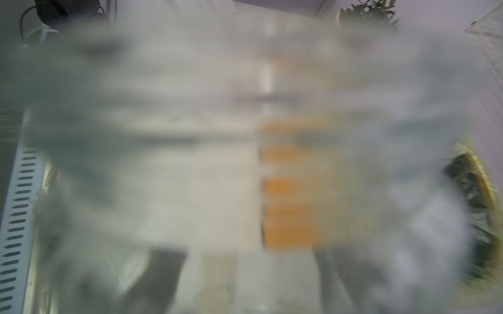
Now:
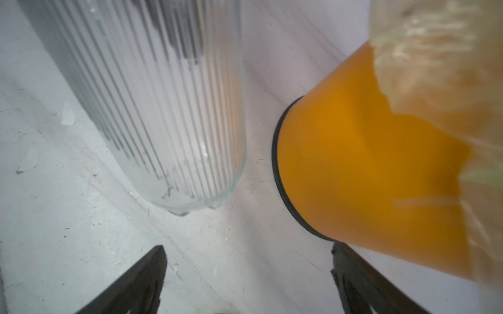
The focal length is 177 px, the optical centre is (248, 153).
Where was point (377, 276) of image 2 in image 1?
on the gripper
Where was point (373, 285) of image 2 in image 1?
on the gripper
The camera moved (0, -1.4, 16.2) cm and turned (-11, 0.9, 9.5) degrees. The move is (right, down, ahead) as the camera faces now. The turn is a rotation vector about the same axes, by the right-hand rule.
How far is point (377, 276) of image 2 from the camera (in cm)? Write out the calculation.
In image 1: it moves with the camera, so can't triangulate
Estimated depth ≈ 6.9 cm
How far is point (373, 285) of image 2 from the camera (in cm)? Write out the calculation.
In image 1: it moves with the camera, so can't triangulate
Estimated depth ≈ 6.6 cm
